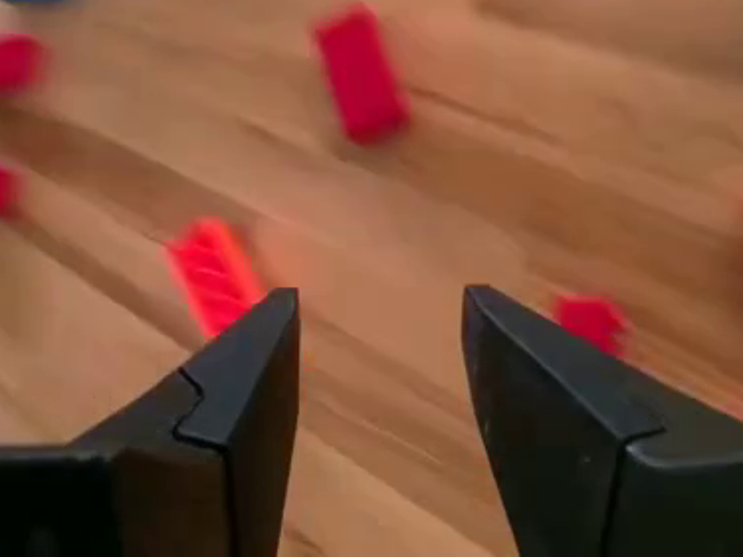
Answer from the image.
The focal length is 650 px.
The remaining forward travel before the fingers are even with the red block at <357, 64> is 23.2cm.
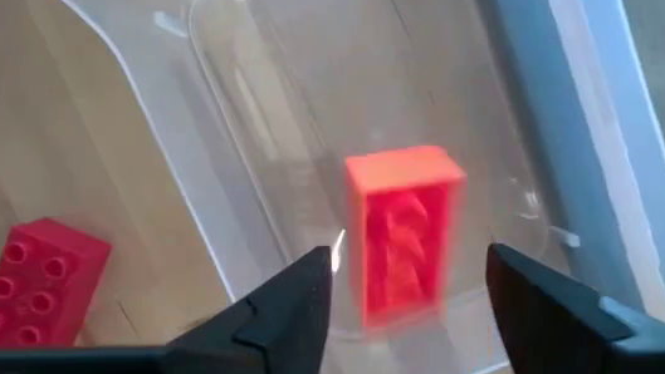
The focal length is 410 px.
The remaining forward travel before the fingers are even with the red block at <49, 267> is 4.9cm.
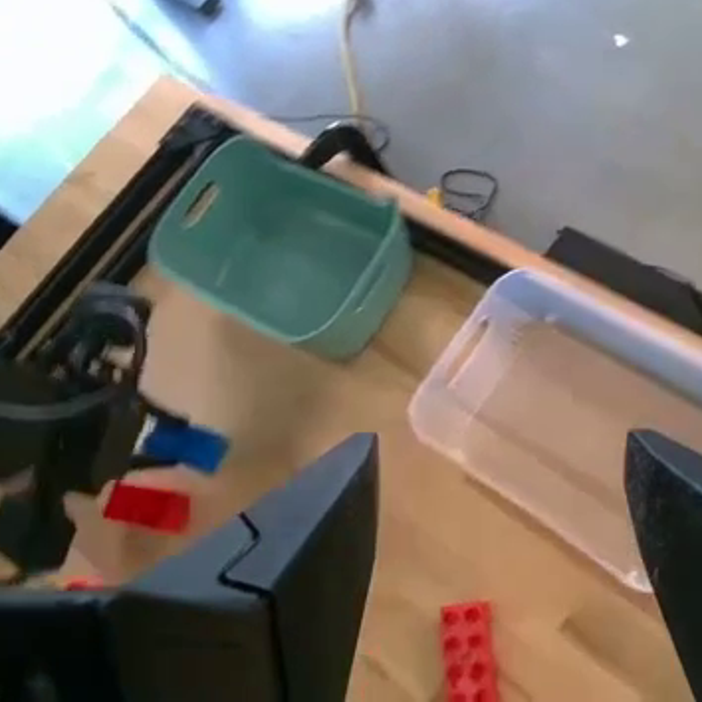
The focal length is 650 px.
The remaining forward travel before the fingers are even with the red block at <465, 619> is 24.0cm.
